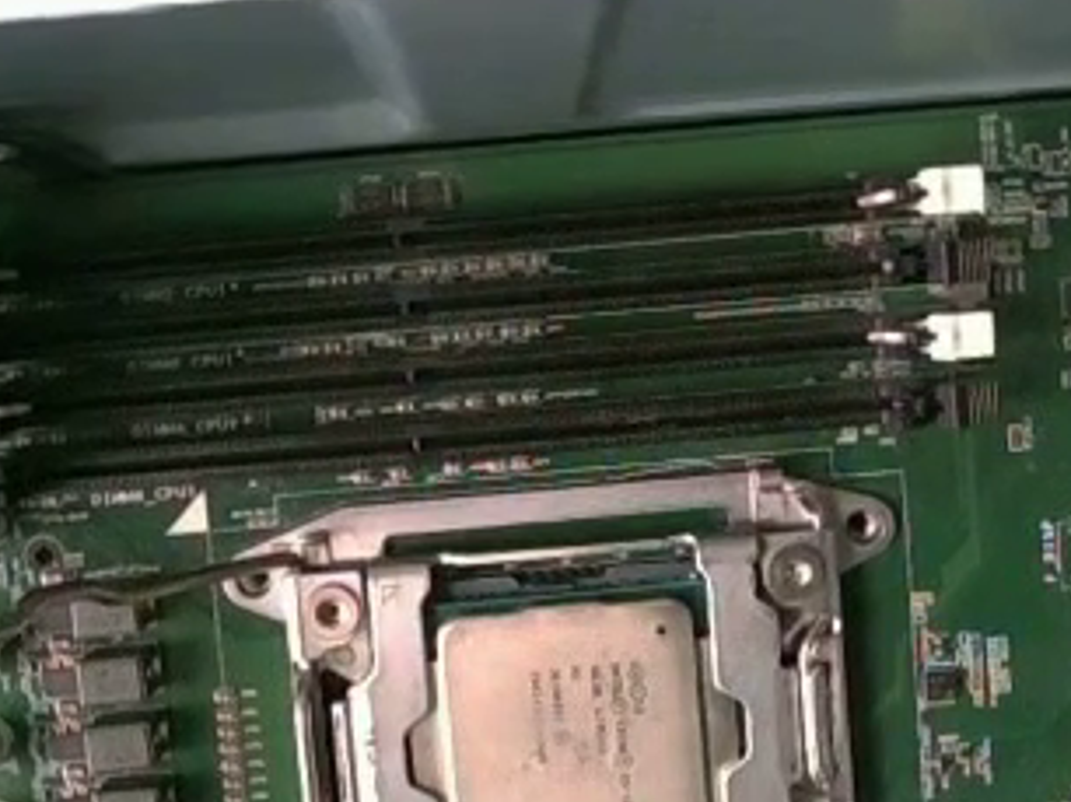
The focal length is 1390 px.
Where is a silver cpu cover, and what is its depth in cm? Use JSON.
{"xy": [474, 723], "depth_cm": 20.6}
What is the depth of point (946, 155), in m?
0.210
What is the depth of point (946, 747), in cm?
21.5
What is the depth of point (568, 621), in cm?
20.5
